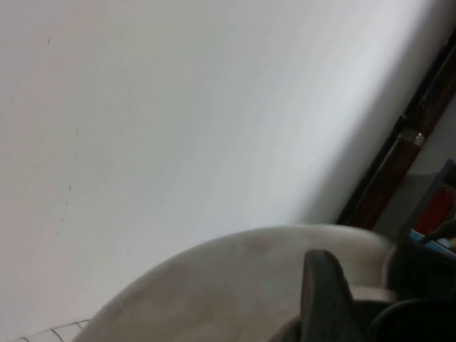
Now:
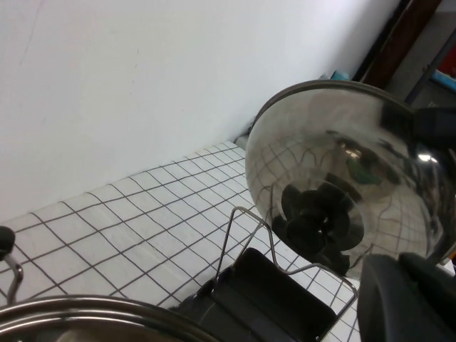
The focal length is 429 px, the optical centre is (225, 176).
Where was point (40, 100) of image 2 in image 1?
out of view
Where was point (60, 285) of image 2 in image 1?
out of view
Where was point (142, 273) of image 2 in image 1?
out of view
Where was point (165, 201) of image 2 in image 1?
out of view
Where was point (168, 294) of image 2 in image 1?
out of view
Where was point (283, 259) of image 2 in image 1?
out of view
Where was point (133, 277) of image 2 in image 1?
out of view
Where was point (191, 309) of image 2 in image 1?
out of view
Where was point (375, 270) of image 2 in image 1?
on the gripper
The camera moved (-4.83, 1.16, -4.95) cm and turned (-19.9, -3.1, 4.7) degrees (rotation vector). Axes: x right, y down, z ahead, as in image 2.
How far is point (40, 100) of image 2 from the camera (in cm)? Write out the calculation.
Same point in image 1: out of view, so can't triangulate
Depth ≈ 43.2 cm
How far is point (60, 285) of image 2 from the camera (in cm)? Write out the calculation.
Same point in image 1: out of view, so can't triangulate
Depth ≈ 46.3 cm
